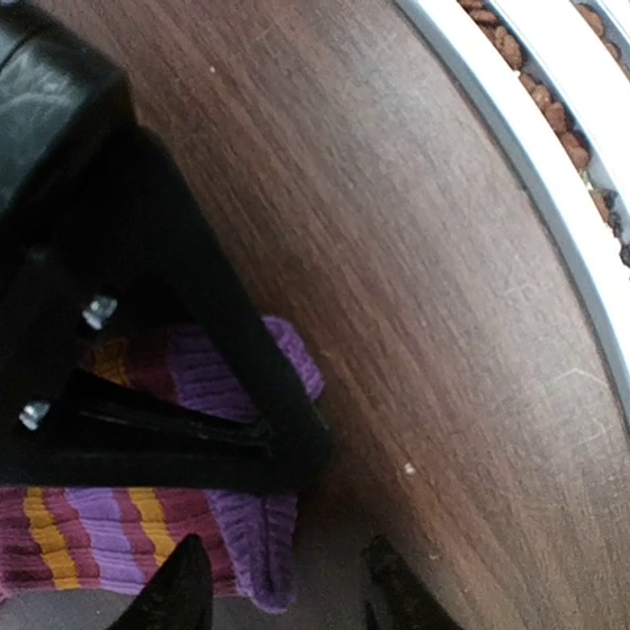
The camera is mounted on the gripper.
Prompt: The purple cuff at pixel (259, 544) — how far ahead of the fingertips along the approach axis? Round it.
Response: The purple cuff at pixel (259, 544): 1 cm.

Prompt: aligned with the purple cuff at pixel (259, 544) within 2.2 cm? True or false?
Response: True.

